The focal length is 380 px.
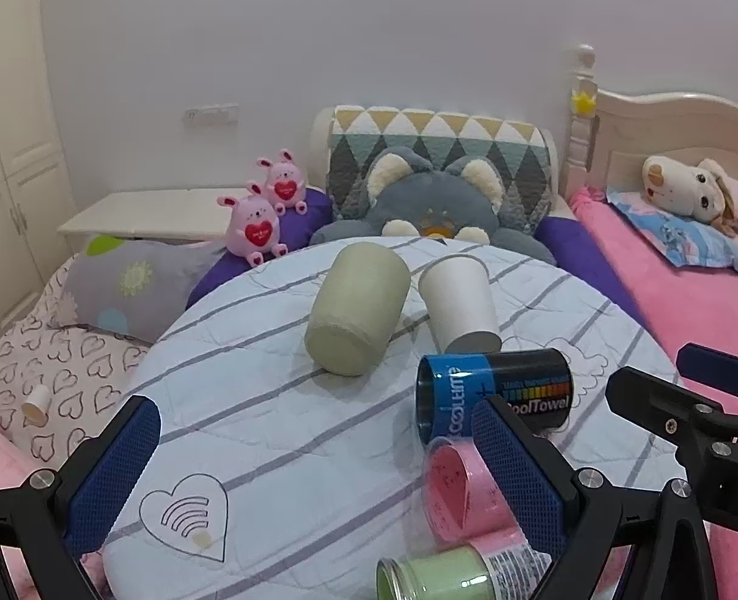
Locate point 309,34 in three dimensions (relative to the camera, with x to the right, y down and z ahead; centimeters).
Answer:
(-16.0, -85.5, 98.8)

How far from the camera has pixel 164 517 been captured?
190 mm

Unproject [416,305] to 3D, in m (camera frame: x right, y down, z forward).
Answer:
(0.050, 0.006, 0.392)

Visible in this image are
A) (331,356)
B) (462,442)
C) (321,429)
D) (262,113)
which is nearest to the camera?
(462,442)

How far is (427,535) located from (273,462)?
11.5cm

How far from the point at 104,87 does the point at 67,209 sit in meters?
0.692

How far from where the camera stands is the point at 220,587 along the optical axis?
0.160 metres

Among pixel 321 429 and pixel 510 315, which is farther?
pixel 510 315

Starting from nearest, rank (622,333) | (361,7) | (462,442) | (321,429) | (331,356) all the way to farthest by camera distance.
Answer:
(462,442), (321,429), (331,356), (622,333), (361,7)

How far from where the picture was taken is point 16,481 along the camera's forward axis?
13.52 inches

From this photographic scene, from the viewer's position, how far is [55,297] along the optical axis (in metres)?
0.973

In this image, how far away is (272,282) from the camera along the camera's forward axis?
1.373 ft

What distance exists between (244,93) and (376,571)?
1372 millimetres

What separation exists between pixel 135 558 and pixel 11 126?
6.179 feet

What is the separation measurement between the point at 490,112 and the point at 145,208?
1.295 metres

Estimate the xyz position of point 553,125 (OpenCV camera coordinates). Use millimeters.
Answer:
(630, -557, 1043)

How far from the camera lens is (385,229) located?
91.9 centimetres

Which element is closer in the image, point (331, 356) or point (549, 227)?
point (331, 356)

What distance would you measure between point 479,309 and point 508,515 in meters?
0.172

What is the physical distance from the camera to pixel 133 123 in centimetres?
122.8

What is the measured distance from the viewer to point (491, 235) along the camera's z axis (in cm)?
90.3

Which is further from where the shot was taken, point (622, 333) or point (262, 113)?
point (262, 113)

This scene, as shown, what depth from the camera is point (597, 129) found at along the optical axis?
98.0cm
